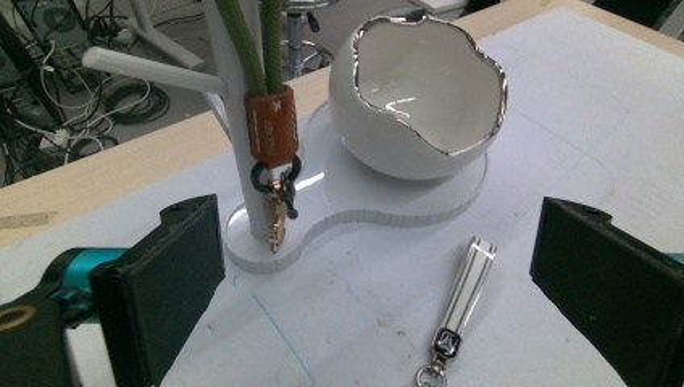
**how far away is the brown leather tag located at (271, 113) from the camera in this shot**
About 148 mm

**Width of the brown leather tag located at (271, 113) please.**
About 20 mm

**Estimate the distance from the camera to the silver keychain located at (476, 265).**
About 237 mm

